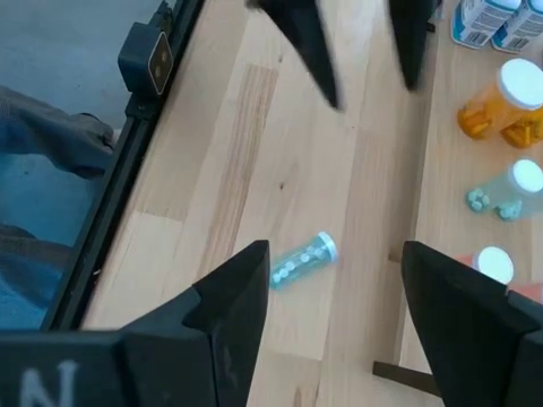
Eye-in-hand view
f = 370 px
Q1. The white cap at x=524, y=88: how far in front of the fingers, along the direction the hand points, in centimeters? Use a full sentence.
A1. The approach depth from the fingertips to the white cap at x=524, y=88 is about 21.5 centimeters.

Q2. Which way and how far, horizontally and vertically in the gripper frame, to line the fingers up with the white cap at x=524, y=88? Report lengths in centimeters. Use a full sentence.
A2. To line the gripper up with the white cap at x=524, y=88 in its own frame, it should move 17.4 centimeters right and 4.0 centimeters up.

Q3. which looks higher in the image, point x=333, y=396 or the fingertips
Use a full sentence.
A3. The fingertips are higher in the image.

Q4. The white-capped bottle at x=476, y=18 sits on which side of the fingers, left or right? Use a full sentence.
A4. In this image, the white-capped bottle at x=476, y=18 sits on the gripper's right.

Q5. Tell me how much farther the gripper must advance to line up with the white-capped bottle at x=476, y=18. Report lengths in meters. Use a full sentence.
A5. Looking down the gripper's axis, the fingertips are behind the white-capped bottle at x=476, y=18 by 0.303 meters.

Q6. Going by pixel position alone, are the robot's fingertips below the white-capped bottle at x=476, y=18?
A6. Yes.

